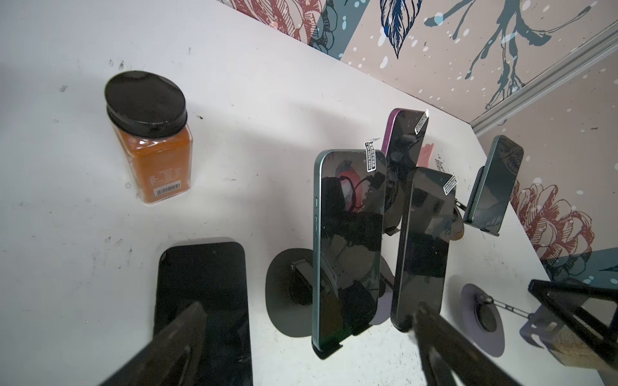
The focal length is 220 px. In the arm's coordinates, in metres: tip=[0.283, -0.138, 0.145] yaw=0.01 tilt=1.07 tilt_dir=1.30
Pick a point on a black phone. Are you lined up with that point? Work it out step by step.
Black phone: at (200, 277)
Spot straight below the gripper: (239, 322)
Offset right in the picture ≈ -0.039 m
Offset up in the picture ≈ 0.031 m
Picture right, in the arm's axes = (cos(yaw), sin(yaw)) = (cos(0.01), sin(0.01)) = (1.000, 0.010)
Picture up, in the arm's axes = (-sin(yaw), cos(yaw)) = (-0.010, 1.000)
Move = offset right × picture right + offset up × picture up = -0.039 × (1.000, 0.010) + 0.031 × (-0.010, 1.000) = (-0.039, 0.031) m
New position = tip + move = (0.283, -0.138) + (-0.039, 0.031) = (0.244, -0.107) m
Distance to move = √((-0.039)² + 0.031²) = 0.050 m
Lined up (within 0.02 m)? 0.050 ≥ 0.02, so no
